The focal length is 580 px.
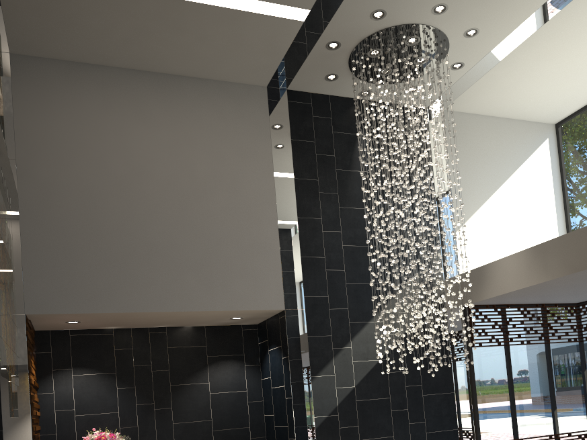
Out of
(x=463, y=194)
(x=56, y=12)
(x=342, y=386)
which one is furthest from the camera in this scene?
(x=463, y=194)

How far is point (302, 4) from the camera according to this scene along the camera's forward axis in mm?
7297

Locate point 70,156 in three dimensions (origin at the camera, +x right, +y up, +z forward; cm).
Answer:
(-270, 73, 752)

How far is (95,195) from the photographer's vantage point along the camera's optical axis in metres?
7.47

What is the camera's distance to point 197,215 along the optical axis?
7857 millimetres

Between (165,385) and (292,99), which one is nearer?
(165,385)

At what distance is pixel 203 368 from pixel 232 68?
413 cm

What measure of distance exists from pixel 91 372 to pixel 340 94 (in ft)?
17.6

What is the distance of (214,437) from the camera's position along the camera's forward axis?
8198 millimetres

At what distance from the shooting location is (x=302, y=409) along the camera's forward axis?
749cm

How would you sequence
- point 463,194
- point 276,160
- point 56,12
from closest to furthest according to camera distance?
point 56,12
point 276,160
point 463,194

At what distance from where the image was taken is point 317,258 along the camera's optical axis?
8.28m

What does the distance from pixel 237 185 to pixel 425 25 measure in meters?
3.00

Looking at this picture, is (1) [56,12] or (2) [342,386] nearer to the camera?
(1) [56,12]

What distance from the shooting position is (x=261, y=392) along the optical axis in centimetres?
867

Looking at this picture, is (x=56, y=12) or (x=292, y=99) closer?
(x=56, y=12)

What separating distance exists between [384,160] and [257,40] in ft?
7.26

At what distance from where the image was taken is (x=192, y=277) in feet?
24.8

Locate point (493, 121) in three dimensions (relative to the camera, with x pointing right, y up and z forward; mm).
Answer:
(3288, 1559, 10198)

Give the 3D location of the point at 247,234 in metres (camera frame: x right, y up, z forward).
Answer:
(-0.62, -0.20, 8.02)

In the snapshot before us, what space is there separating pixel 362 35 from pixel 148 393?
5495 millimetres

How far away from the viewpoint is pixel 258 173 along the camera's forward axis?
8363 millimetres

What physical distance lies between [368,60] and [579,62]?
10.4 feet
